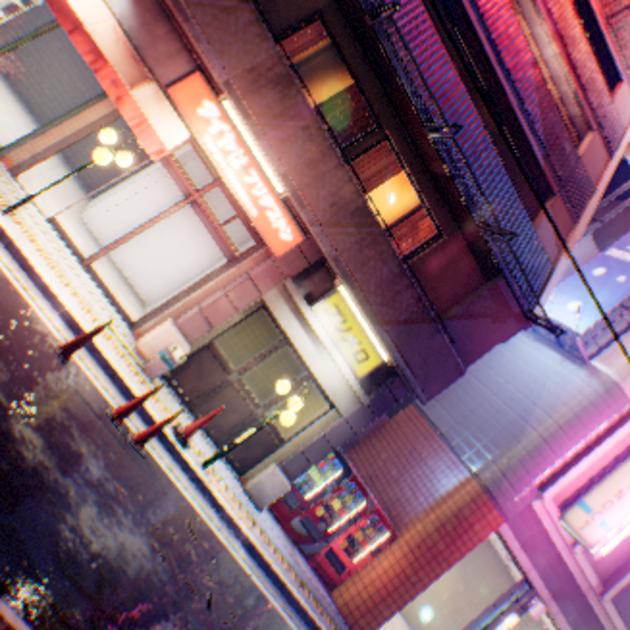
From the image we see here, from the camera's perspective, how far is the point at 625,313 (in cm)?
1804

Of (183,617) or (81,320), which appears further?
(81,320)

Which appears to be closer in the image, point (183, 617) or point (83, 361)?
point (183, 617)

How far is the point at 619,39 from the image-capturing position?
19.8 metres

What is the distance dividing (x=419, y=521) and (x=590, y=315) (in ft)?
24.1

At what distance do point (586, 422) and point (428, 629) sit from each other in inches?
564

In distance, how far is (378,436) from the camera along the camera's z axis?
66.8ft

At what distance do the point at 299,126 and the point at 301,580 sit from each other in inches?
382

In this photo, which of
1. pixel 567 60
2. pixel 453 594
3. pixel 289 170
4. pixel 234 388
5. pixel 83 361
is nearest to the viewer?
pixel 83 361

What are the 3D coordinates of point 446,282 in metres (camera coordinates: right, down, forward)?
(3.17, -0.85, 14.67)

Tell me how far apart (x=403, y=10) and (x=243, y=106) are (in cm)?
401

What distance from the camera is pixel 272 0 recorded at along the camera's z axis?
1182 cm

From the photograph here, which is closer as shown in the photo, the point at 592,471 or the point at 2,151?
the point at 2,151

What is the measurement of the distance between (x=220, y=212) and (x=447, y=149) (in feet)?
20.9

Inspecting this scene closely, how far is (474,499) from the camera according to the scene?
1646 cm

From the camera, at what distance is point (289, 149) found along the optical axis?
1156cm

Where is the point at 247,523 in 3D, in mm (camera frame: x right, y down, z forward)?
(-1236, 3912, 13330)

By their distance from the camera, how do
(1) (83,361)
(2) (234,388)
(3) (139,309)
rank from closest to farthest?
1. (1) (83,361)
2. (2) (234,388)
3. (3) (139,309)

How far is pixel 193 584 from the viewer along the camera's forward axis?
980 cm

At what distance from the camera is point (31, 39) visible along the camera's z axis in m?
11.5

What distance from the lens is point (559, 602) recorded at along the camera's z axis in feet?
58.7

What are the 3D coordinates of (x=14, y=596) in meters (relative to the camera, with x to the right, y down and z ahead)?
(-2.50, 2.29, 6.11)

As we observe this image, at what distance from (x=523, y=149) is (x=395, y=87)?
5.30 m
